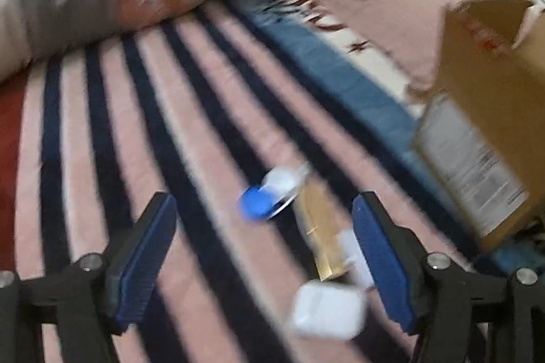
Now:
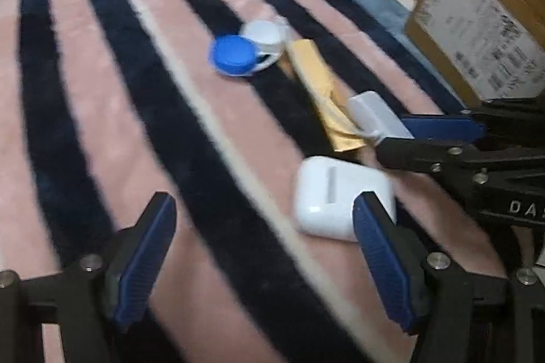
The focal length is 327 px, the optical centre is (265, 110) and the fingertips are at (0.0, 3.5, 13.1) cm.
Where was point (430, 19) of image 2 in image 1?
[430, 139]
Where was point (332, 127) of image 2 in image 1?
[323, 259]
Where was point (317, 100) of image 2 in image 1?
[315, 238]
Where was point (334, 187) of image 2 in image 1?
[317, 307]
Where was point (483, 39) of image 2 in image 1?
[468, 164]
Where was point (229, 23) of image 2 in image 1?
[258, 168]
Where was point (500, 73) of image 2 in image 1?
[483, 192]
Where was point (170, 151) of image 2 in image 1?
[213, 275]
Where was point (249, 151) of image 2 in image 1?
[264, 276]
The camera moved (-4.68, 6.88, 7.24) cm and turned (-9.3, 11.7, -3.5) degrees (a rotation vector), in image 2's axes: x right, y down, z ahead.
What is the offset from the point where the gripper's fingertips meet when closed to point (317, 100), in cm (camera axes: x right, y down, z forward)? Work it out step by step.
Match in image 1: (315, 238)
Lens distortion: too large to triangulate
Depth ≈ 19.1 cm
Right of the camera = (x − centre x) × depth / focal length = (317 − 265) × 19.1 / 327 = 3.0 cm
Down from the camera = (y − centre y) × depth / focal length = (100 − 110) × 19.1 / 327 = -0.6 cm
Offset = (right, down, depth) − fingertips = (3.0, -0.6, 19.1) − (0.0, 3.5, 13.1) = (3.0, -4.1, 6.0) cm
Between the fingers? no
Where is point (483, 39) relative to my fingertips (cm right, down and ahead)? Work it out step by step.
Match in image 1: (468, 164)
Lens distortion: too large to triangulate
Depth ≈ 21.0 cm
Right of the camera ≈ 17.1 cm
Down from the camera ≈ -5.6 cm
Offset = (right, down, depth) − fingertips = (17.1, -5.6, 21.0) − (0.0, 3.5, 13.1) = (17.1, -9.1, 7.9) cm
Between the fingers? no
